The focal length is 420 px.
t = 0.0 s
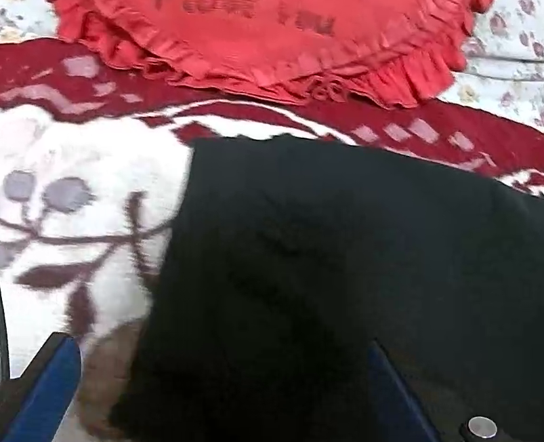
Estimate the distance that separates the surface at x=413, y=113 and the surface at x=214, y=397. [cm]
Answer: about 27.3 centimeters
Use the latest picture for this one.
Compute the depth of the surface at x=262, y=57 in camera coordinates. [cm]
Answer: about 29.1 centimeters
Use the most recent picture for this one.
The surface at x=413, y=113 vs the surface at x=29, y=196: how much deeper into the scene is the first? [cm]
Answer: about 13.1 centimeters
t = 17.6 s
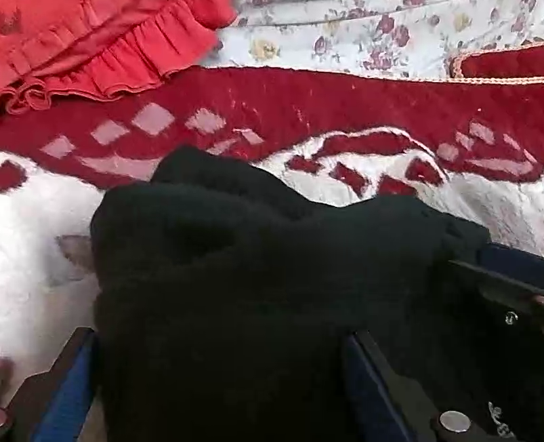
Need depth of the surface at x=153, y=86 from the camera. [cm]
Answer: about 25.2 centimeters
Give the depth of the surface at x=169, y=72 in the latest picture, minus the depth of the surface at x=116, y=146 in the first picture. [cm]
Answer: 3.5 centimeters
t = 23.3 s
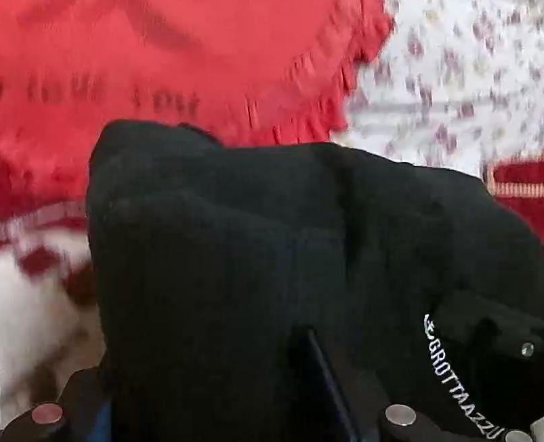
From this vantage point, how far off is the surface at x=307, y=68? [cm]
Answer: about 30.4 centimeters
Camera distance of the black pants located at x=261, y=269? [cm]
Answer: about 11.5 centimeters
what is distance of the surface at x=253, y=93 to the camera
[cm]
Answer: about 28.6 centimeters
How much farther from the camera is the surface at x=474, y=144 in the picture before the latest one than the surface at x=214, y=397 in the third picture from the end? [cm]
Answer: 16.7 centimeters
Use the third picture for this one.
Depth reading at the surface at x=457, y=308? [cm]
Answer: about 13.5 centimeters
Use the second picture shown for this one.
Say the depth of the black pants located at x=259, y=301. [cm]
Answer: about 11.9 centimeters
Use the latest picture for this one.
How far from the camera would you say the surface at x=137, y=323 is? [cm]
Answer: about 10.6 centimeters
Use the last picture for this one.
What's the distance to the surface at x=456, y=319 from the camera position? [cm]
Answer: about 13.4 centimeters
